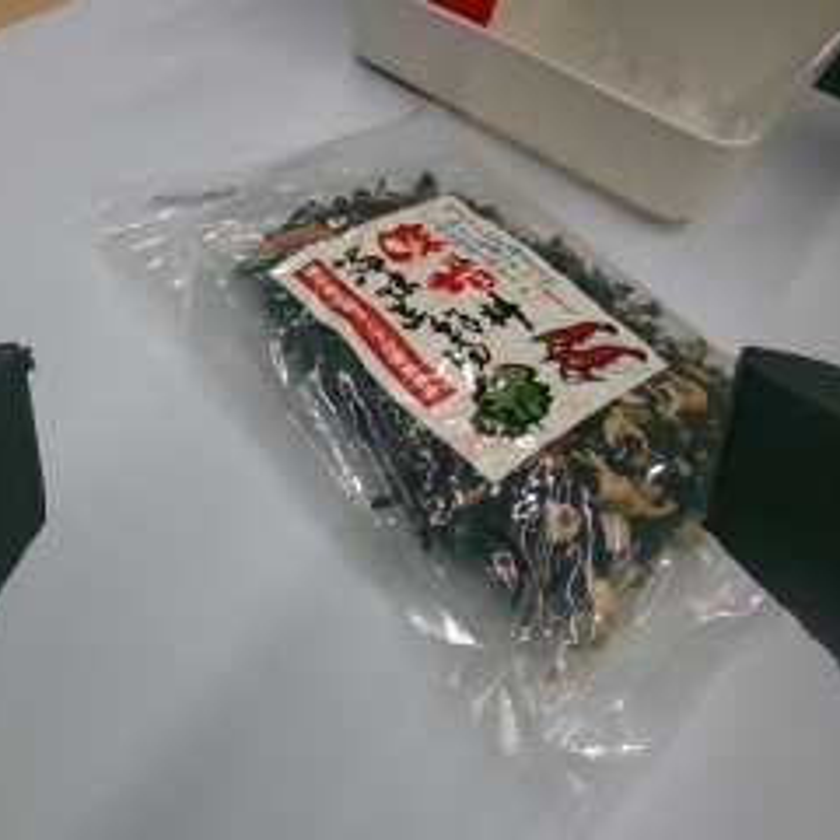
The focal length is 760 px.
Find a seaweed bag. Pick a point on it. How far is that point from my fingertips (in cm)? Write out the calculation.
Where the fingertips would meet: pixel (362, 387), depth ≈ 10.8 cm
Seaweed bag: pixel (502, 390), depth ≈ 26.0 cm
Ahead = object depth - fingertip depth = 26.0 - 10.8 = 15.2 cm
Right of the fingertips ≈ 5.5 cm
Down from the fingertips ≈ -0.6 cm
Distance = √(ahead² + right² + down²) = √(15.2² + 5.5² + (-0.6)²) = 16.2 cm
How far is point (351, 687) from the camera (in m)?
0.218
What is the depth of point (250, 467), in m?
0.257
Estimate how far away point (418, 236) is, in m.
0.312
